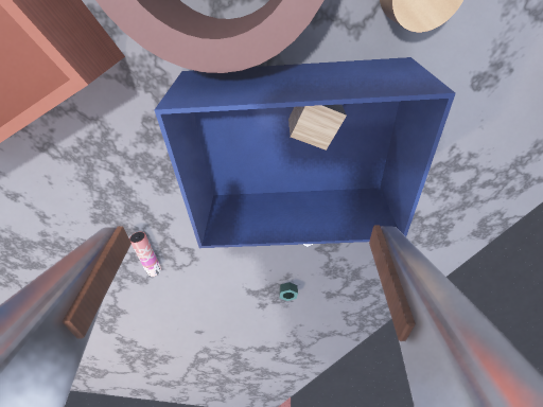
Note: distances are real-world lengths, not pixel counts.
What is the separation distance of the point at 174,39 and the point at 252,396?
62.6 centimetres

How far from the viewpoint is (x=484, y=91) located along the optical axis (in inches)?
7.63

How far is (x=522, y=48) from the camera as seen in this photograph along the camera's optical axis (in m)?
0.177

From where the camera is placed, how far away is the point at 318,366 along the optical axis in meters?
0.480

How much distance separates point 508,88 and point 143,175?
0.262 m

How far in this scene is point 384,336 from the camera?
2.309 metres

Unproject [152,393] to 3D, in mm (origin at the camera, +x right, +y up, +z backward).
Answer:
(-224, -357, -563)

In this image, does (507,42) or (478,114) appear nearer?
(507,42)

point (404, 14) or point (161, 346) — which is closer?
point (404, 14)

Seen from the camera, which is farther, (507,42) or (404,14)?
(507,42)

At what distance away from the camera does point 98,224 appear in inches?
10.71

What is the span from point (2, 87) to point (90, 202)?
10.0 cm

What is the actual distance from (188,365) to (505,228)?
46.5 centimetres

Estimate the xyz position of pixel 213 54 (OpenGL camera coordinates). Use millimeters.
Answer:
(-26, 67, -135)

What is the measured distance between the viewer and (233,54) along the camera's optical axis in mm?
135

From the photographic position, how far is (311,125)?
179 mm

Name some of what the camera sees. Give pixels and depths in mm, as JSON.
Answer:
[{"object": "nut", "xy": [288, 288], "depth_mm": 324}, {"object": "bin", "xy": [294, 178], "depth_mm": 235}, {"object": "battery", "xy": [145, 253], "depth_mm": 279}, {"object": "cube", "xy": [316, 123], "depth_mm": 178}]

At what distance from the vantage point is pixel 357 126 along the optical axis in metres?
0.206
